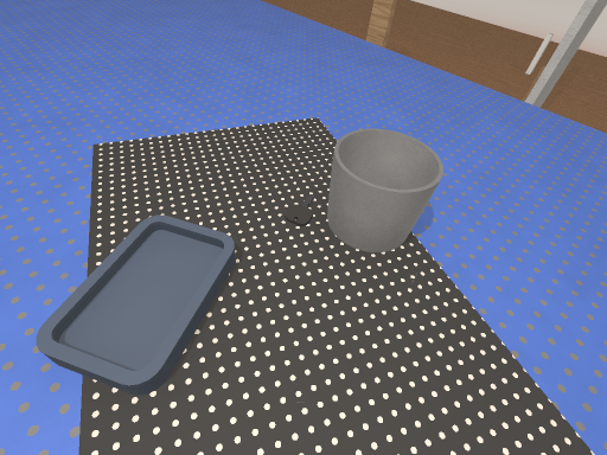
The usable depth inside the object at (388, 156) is 7 cm.
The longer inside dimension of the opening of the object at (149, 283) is 11 cm.
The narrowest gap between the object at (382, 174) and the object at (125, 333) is 9 cm.
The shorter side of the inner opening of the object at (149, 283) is 7 cm.
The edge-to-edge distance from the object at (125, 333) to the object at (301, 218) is 6 cm.
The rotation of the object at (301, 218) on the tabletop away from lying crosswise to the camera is 65 degrees.
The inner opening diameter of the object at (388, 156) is 8 cm.
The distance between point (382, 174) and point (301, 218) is 9 cm.
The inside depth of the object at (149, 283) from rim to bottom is 1 cm.
